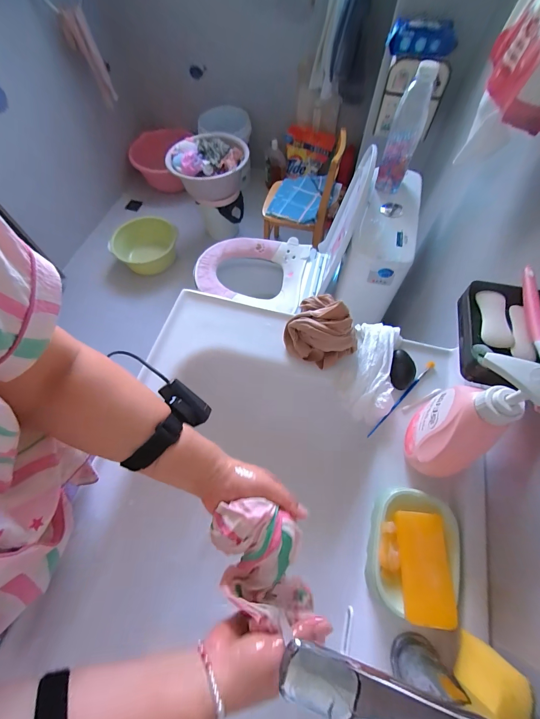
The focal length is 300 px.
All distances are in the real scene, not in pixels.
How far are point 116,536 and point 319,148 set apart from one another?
2.124 m

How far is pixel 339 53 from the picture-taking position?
1258mm

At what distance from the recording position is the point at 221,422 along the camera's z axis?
0.492 m

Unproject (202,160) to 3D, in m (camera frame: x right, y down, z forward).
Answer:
(-0.336, -0.988, 1.481)

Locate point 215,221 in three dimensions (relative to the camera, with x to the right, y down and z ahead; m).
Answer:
(-0.314, -0.794, 1.707)

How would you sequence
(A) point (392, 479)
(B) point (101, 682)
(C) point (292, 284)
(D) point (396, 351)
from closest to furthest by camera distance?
(B) point (101, 682), (A) point (392, 479), (D) point (396, 351), (C) point (292, 284)

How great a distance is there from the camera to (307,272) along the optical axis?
3.963 ft

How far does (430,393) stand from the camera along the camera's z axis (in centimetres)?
45.2

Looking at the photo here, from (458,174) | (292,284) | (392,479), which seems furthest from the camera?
(292,284)

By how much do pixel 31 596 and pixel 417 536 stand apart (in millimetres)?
430

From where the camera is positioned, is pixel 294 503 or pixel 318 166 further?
pixel 318 166

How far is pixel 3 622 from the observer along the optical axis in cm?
29.8

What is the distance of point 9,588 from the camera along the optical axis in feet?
0.976

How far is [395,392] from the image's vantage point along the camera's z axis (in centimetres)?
44.9

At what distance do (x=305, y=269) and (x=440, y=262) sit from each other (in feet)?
1.641

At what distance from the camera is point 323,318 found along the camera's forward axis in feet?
1.423

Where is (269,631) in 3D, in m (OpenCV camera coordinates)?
(-0.001, 0.278, 0.304)

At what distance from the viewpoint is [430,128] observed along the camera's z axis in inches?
42.48

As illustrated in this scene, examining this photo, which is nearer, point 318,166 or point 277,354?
point 277,354

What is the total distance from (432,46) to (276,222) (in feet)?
2.486

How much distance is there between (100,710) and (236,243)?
1.241 metres

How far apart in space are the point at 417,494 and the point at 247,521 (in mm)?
210

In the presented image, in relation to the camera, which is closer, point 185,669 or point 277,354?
point 185,669
